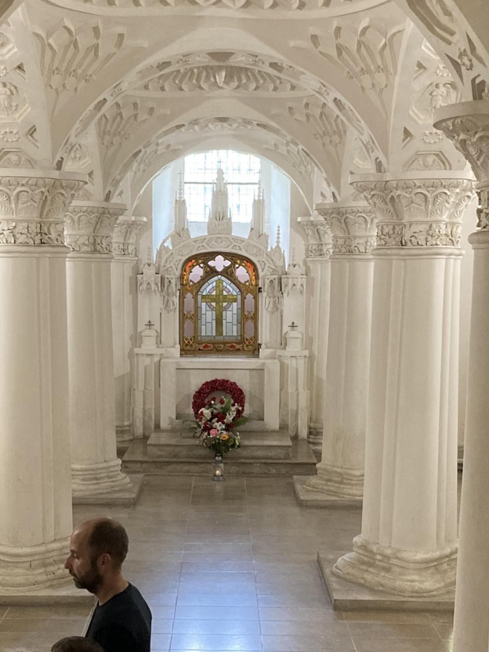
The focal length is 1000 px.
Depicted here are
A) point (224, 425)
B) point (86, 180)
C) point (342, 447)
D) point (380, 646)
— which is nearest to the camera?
point (380, 646)

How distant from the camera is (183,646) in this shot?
7836mm

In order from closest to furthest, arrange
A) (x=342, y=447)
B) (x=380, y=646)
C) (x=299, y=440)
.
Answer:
(x=380, y=646) < (x=342, y=447) < (x=299, y=440)

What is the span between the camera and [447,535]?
358 inches

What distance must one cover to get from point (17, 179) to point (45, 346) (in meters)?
1.50

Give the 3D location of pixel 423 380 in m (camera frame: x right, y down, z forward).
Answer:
(1.57, 0.49, 8.95)

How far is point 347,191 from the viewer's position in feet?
43.1

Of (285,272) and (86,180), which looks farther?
(285,272)

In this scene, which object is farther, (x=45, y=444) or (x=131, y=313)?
(x=131, y=313)

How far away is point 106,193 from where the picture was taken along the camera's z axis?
13169mm

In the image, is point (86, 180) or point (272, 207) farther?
point (272, 207)

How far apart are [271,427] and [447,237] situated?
10.2m

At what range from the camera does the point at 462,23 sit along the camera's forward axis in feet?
17.3

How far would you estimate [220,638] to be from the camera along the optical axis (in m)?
8.06

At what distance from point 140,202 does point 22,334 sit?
12308mm

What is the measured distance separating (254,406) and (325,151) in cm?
775

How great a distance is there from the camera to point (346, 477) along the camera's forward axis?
43.4ft

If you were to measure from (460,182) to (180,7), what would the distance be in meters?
2.93

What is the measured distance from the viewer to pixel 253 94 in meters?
12.9

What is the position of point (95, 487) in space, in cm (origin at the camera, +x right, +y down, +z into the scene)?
(-193, 210, 1282)

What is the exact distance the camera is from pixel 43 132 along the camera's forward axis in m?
9.04

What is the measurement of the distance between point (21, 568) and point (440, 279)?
4560mm

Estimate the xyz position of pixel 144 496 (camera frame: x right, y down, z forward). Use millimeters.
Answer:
(-1393, 2387, 13843)
